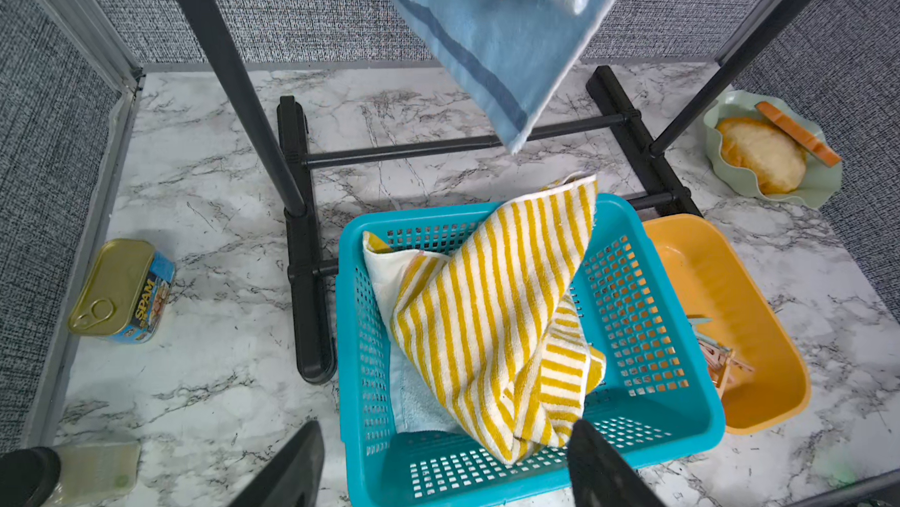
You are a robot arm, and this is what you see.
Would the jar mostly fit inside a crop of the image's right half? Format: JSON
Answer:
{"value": "no"}
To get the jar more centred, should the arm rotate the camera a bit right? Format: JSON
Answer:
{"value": "no"}
